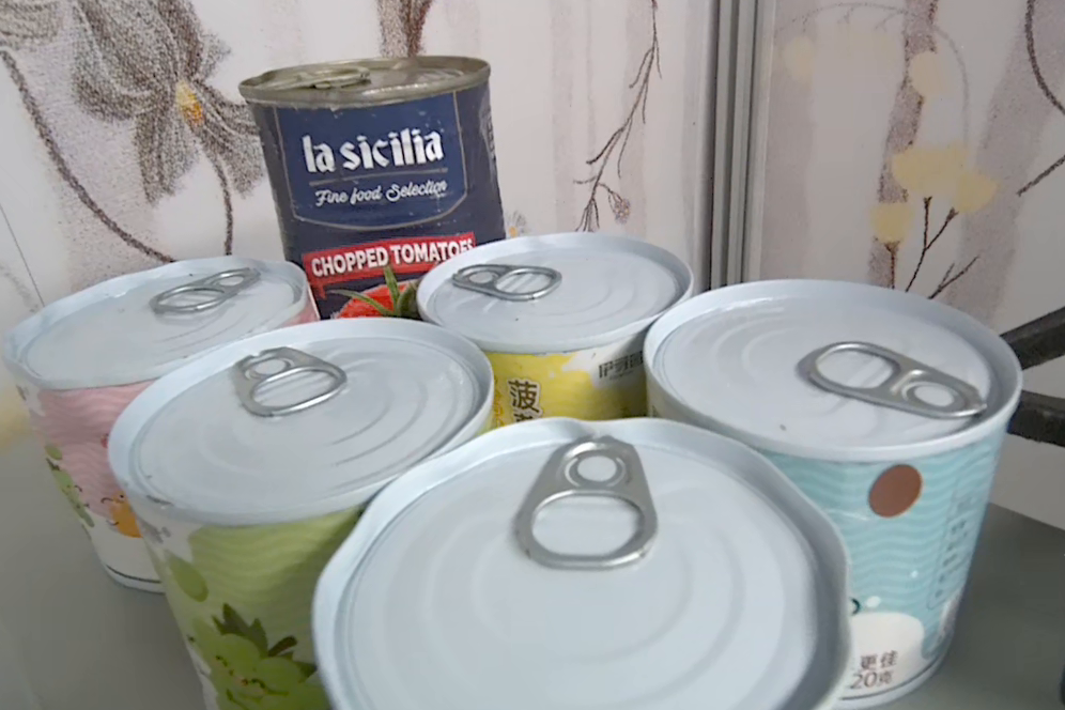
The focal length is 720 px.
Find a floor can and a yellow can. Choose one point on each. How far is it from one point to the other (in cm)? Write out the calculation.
Floor can: pixel (263, 442), depth ≈ 13.8 cm
Yellow can: pixel (556, 304), depth ≈ 18.8 cm
Offset in the image plane ≈ 6.4 cm
Depth offset = 18.8 - 13.8 = 5.0 cm
Straight-line distance = √(offset in the image plane² + depth offset²) = √(6.4² + 5.0²) = 8.1 cm
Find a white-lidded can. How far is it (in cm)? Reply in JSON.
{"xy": [584, 647], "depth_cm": 9.1}
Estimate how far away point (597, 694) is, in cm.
8.4
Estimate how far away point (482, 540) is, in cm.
10.8
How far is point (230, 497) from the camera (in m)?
0.123
